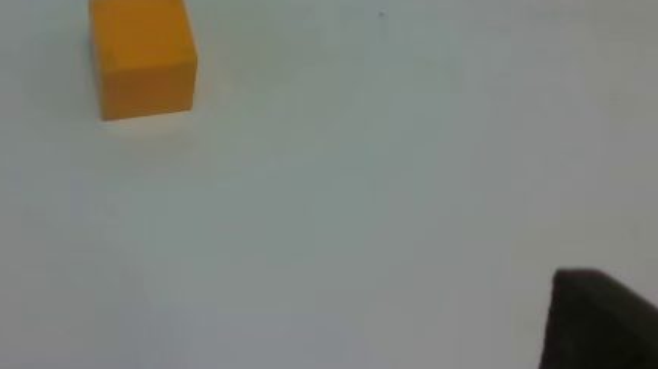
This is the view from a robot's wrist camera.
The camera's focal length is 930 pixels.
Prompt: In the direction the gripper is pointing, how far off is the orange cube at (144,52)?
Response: around 243 mm

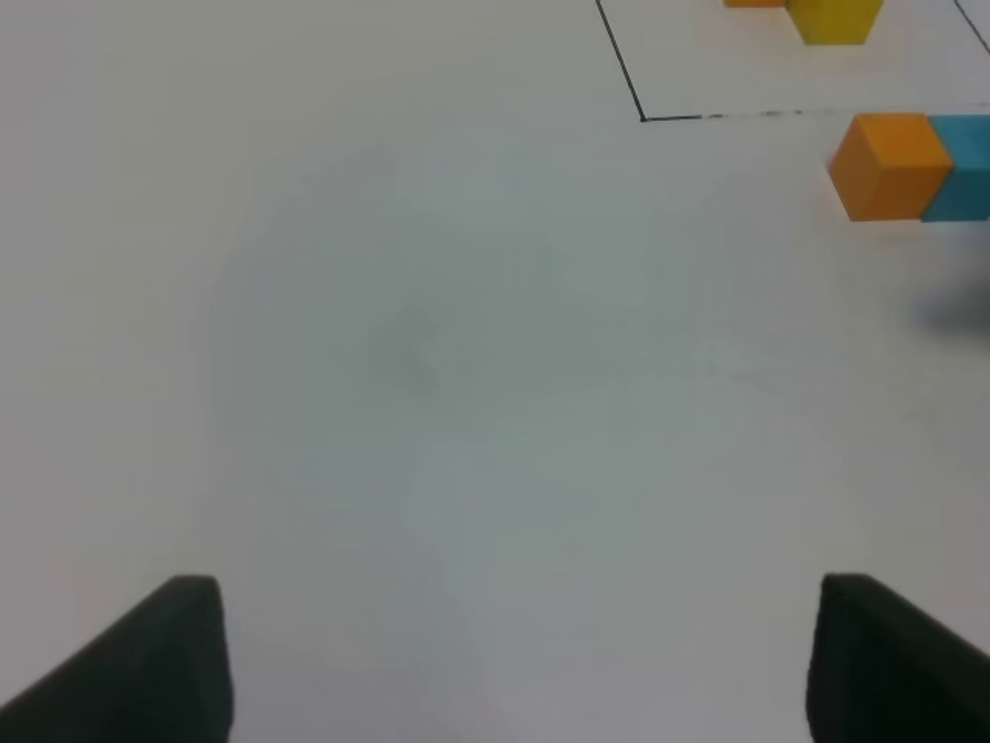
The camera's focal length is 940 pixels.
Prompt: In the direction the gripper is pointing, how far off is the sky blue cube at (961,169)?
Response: around 368 mm

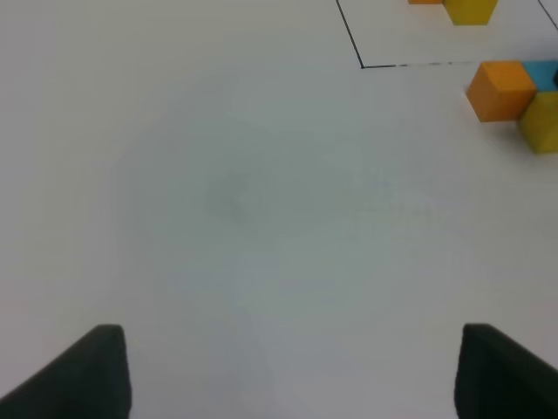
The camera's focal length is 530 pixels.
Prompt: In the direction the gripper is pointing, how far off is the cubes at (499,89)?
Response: around 368 mm

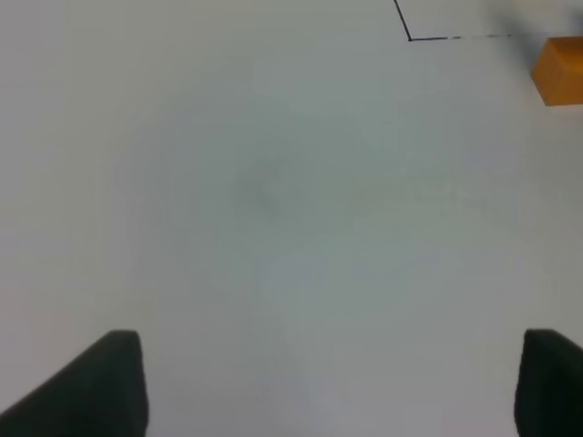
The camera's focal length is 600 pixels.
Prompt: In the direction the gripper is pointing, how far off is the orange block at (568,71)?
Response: around 367 mm

